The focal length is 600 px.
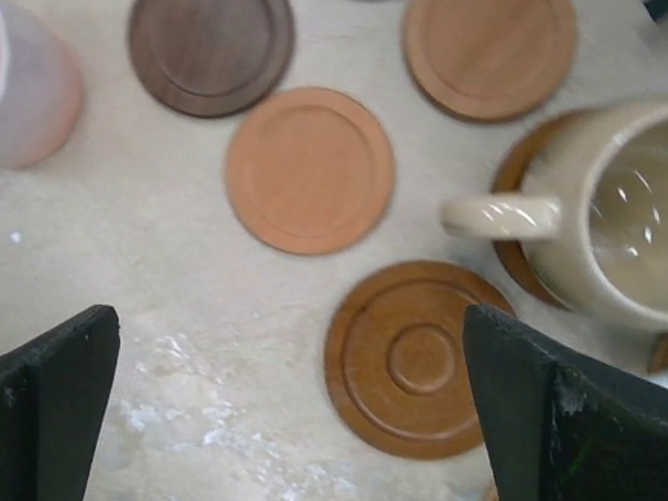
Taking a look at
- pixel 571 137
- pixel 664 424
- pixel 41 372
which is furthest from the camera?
pixel 571 137

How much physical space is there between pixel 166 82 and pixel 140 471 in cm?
22.1

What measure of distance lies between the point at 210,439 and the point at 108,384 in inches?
8.41

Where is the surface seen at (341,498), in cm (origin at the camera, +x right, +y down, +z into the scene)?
(0.4, 14.2, 34.2)

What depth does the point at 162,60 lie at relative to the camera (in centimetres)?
31.7

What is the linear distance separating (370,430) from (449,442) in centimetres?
4.3

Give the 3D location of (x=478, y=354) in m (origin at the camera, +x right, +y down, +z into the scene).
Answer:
(0.033, 0.024, 0.140)

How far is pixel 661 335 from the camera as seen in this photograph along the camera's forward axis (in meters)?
0.34

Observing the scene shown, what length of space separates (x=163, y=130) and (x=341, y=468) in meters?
0.21

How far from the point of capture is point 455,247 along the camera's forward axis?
332 mm

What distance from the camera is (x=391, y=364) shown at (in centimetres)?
33.1

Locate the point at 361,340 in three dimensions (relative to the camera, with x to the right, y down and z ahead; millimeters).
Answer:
(14, 49, 327)

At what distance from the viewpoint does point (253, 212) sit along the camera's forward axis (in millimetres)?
324

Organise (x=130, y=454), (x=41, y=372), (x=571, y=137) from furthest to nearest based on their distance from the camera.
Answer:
(x=130, y=454), (x=571, y=137), (x=41, y=372)

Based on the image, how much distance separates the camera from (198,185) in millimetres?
328

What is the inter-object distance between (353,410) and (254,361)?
61 mm

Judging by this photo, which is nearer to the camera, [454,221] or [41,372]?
[41,372]

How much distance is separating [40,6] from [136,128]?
0.09 meters

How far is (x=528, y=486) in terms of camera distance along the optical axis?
0.11m

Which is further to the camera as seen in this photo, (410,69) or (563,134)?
(410,69)

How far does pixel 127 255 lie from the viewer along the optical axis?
0.33 m

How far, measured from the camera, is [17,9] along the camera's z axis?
27.0 cm

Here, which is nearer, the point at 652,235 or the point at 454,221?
the point at 454,221
